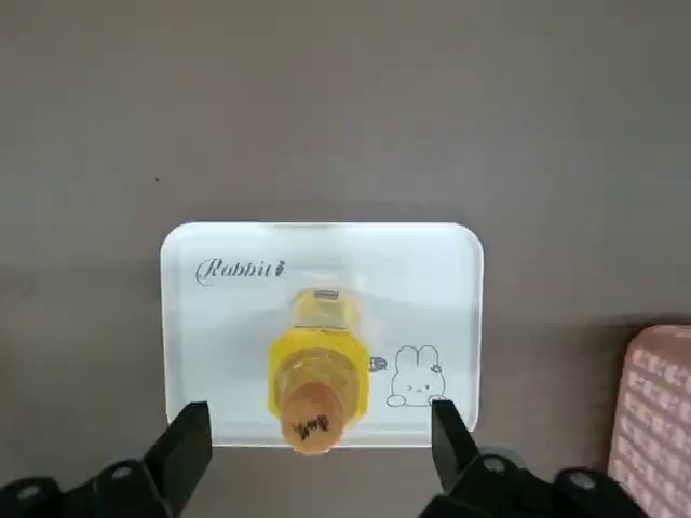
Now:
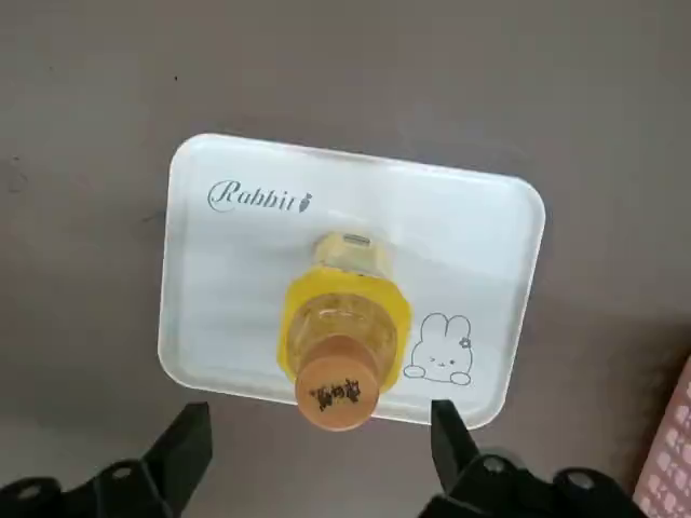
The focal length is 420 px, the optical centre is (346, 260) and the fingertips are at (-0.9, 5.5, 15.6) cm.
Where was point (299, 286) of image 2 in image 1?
[278, 346]
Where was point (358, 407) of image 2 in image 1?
[329, 435]
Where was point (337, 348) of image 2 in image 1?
[310, 392]
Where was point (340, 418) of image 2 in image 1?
[317, 444]
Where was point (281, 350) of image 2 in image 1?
[270, 396]
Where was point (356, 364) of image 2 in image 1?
[325, 403]
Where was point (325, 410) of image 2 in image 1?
[305, 440]
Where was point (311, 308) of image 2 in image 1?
[289, 362]
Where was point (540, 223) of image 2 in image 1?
[480, 259]
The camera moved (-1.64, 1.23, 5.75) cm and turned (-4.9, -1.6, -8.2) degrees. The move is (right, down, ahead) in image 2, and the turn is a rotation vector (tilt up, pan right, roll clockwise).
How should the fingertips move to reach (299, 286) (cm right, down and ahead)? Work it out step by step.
In image 1: (278, 346)
Lens distortion: small
With the camera's turn undone = (278, 346) rotated by (4.9, 1.6, 8.2) degrees = (282, 299)
Disparity in x = 282 - 299 = -17 px
Pixels from centre = 282 - 346 = -64 px
Depth = (focal length * move right - pixels from centre * move ahead) / disparity = (420 * (-1.64) - (-64) * 5.75) / (-17) = (-688.8 - (-368)) / (-17) = -320.8 / (-17) = 18.9 cm
Right of the camera = (x - centre x) * depth / focal length = (299 - 346) * 18.9 / 420 = -2.1 cm
Down from the camera = (y - centre y) * depth / focal length = (286 - 260) * 18.9 / 420 = 1.2 cm
From the fingertips = (right, down, depth) - fingertips = (-2.1, 1.2, 18.9) - (-0.9, 5.5, 15.6) = (-1.2, -4.3, 3.3) cm
Would the fingertips close on that exact spot? no
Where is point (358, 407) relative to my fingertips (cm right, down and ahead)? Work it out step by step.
In image 1: (329, 435)
Lens distortion: small
With the camera's turn undone = (329, 435) rotated by (4.9, 1.6, 8.2) degrees = (320, 391)
Disparity in x = 320 - 358 = -38 px
Pixels from centre = 320 - 346 = -26 px
Depth = (focal length * move right - pixels from centre * move ahead) / disparity = (420 * (-1.64) - (-26) * 5.75) / (-38) = (-688.8 - (-149.5)) / (-38) = -539.3 / (-38) = 14.2 cm
Right of the camera = (x - centre x) * depth / focal length = (358 - 346) * 14.2 / 420 = 0.4 cm
Down from the camera = (y - centre y) * depth / focal length = (407 - 260) * 14.2 / 420 = 5.0 cm
From the fingertips = (right, down, depth) - fingertips = (0.4, 5.0, 14.2) - (-0.9, 5.5, 15.6) = (1.3, -0.5, -1.4) cm
Would the fingertips close on that exact spot? yes
